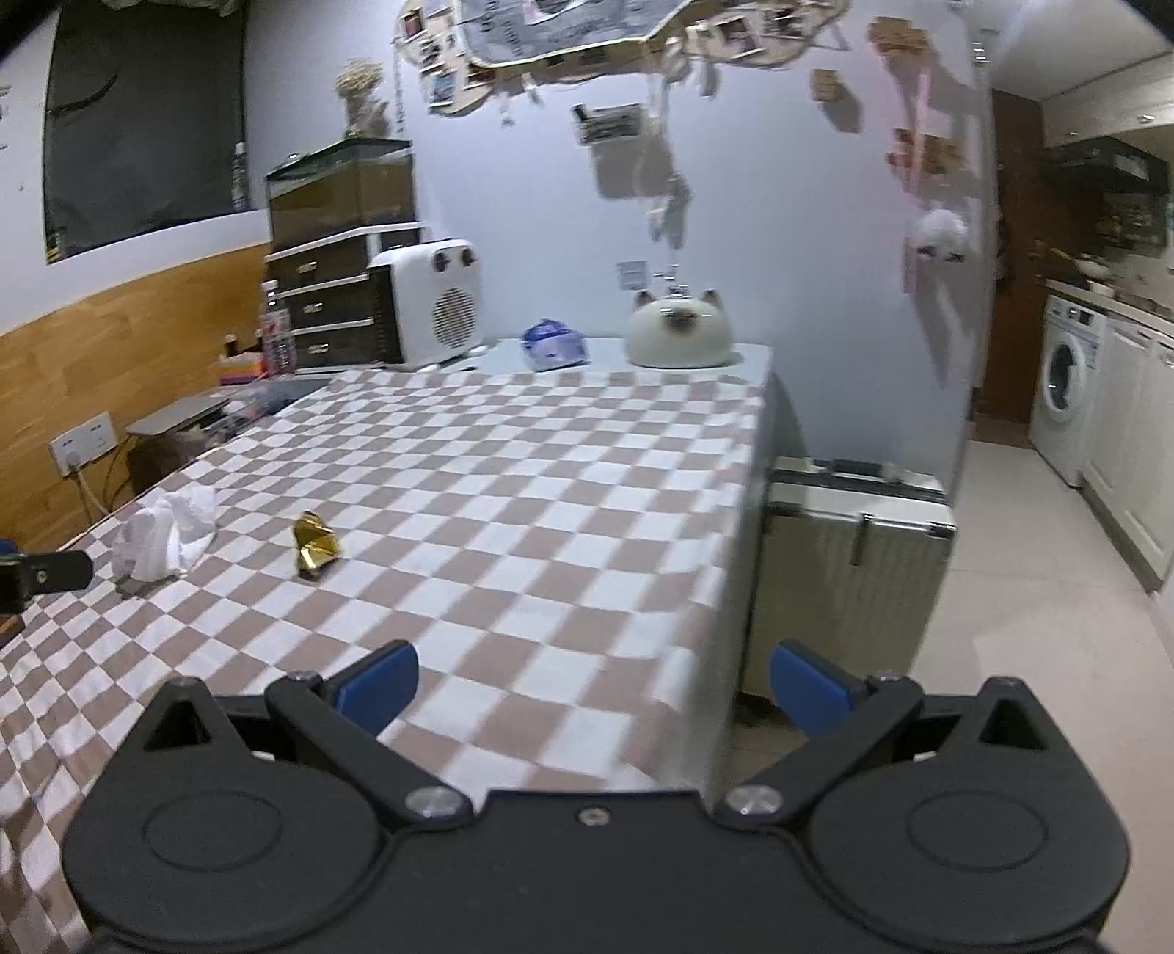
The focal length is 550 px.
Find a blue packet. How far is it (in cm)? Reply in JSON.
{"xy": [555, 346], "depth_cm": 86.1}
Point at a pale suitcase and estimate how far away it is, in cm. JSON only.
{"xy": [852, 558], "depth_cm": 86.0}
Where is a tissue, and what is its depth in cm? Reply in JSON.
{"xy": [169, 533], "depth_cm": 39.9}
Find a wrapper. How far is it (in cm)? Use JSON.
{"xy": [314, 547], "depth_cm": 40.5}
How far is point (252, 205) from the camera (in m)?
1.170
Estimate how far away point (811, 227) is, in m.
0.829
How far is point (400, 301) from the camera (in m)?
0.833
